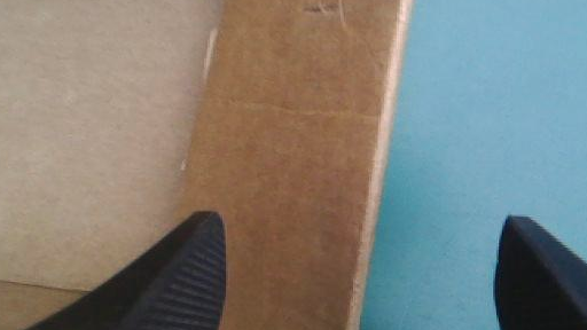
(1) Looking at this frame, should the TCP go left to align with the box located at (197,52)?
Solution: yes
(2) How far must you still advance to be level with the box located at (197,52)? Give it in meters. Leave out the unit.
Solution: 0.139
